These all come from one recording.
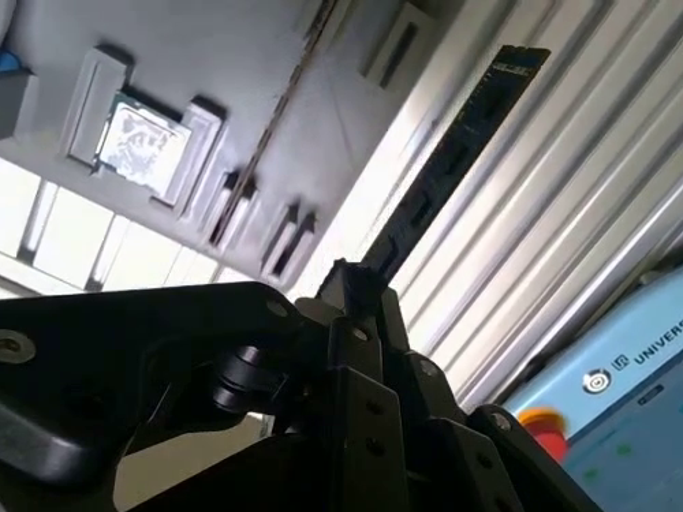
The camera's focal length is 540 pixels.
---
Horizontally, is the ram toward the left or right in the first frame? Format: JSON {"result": "right"}
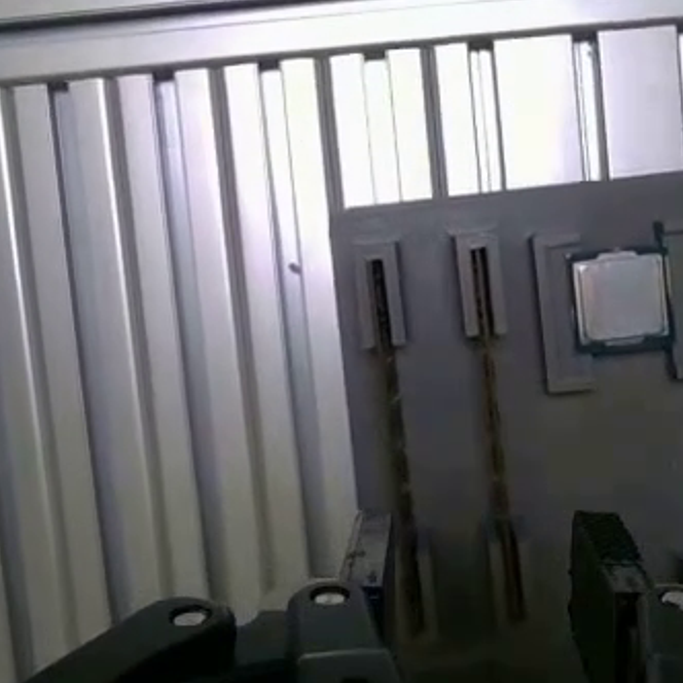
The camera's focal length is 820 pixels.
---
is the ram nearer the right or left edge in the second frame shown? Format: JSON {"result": "right"}
